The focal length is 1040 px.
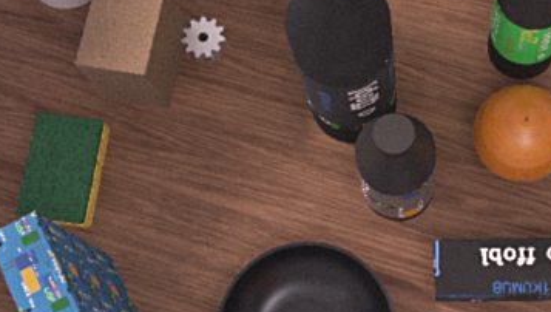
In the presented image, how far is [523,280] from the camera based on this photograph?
819 mm

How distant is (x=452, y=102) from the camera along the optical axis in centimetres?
90.3

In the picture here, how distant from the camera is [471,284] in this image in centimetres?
82.4

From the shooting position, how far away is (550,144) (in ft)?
2.669

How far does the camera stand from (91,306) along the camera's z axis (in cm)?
74.7

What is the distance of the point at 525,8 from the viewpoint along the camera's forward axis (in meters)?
0.763

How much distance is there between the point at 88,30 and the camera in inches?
34.18

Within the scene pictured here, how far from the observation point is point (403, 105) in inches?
35.75

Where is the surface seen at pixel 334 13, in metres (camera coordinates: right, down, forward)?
(0.039, -0.094, 0.683)

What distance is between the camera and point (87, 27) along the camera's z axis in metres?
0.869
